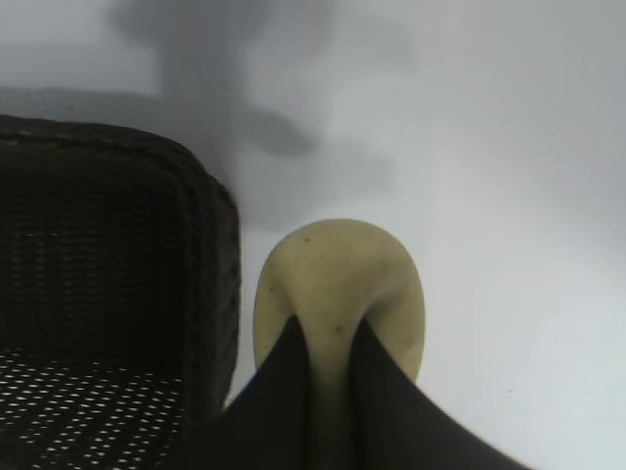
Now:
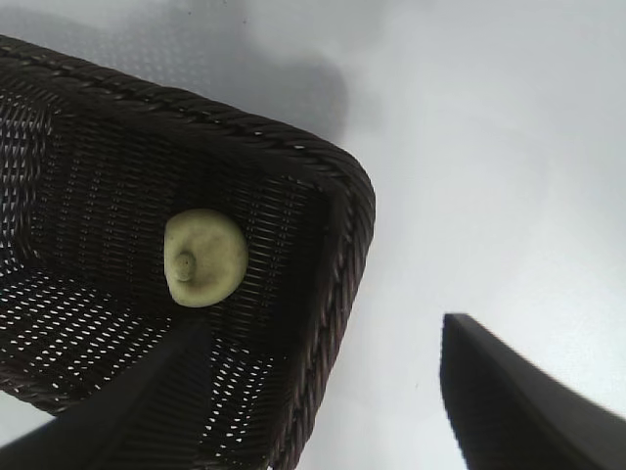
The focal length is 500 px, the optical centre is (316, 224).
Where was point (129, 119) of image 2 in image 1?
[17, 168]
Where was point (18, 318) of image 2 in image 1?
out of view
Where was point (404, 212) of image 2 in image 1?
[304, 199]
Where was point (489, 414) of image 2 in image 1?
on the gripper
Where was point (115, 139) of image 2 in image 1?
[10, 191]
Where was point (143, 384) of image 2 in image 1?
on the gripper
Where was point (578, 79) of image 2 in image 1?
[441, 24]
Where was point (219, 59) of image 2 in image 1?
[95, 89]
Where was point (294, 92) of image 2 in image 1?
[172, 104]
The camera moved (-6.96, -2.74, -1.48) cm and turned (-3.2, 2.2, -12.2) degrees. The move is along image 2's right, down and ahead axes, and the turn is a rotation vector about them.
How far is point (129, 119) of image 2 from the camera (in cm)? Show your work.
In image 1: (17, 168)
Lens distortion: small
Without the rotation = (17, 168) rotated by (3.2, -2.2, 12.2) degrees = (9, 72)
Shift in x = 9 - 129 = -120 px
Pixels from centre = 9 - 316 = -307 px
Depth = (focal length * move right - pixels from centre * move ahead) / shift = (500 * (-6.96) - (-307) * (-1.48)) / (-120) = (-3480 - 454.36) / (-120) = -3934.36 / (-120) = 32.8 cm
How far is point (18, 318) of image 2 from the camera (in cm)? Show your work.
In image 1: out of view, so can't triangulate
Estimated depth: about 31.6 cm
